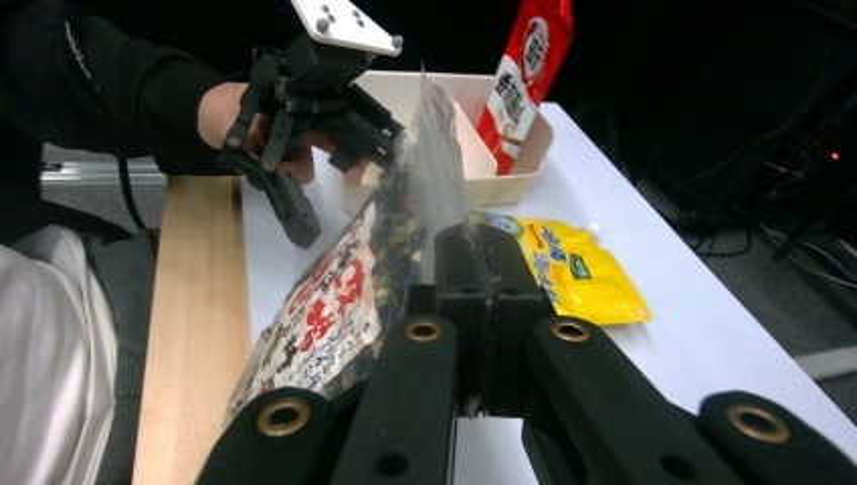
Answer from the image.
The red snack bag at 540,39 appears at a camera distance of 17.0 inches.
